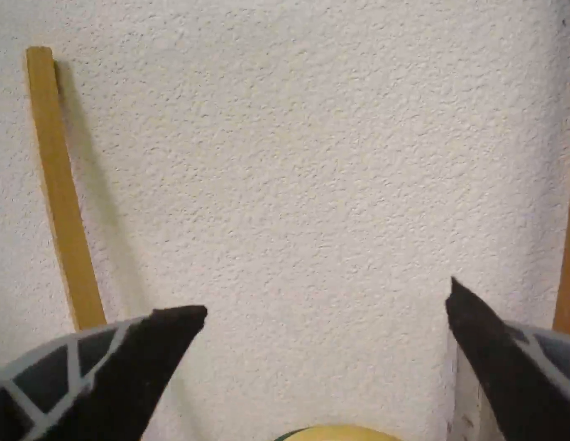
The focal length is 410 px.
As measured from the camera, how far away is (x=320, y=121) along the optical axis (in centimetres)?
26.0

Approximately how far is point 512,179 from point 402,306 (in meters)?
0.112

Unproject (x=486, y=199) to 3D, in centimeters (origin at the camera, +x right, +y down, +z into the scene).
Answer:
(12.8, -1.3, 24.4)

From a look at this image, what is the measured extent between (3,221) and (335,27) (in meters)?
0.317

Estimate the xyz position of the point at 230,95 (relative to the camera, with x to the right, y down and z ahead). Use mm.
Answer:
(-38, -84, 270)

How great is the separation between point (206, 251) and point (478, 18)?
0.239m

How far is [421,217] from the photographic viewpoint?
0.256 meters

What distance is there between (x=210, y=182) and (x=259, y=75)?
8.1 cm

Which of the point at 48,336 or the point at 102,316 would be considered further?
the point at 48,336

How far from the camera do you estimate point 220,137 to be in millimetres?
278

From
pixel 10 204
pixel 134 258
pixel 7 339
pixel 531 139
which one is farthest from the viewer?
pixel 7 339

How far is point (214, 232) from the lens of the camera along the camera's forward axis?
0.967 ft

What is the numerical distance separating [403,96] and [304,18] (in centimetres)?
8.0

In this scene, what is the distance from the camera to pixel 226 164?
281 millimetres

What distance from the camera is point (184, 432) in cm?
34.2

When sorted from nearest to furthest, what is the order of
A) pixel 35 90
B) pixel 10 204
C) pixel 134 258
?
pixel 35 90 → pixel 134 258 → pixel 10 204

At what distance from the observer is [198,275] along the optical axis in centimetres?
30.5

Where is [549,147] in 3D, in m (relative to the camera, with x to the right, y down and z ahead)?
(0.163, -0.045, 0.227)

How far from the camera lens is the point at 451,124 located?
0.786 feet

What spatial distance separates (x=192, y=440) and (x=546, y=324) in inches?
11.71

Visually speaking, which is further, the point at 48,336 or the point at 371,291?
the point at 48,336

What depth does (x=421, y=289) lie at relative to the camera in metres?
0.267

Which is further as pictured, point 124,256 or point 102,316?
point 124,256
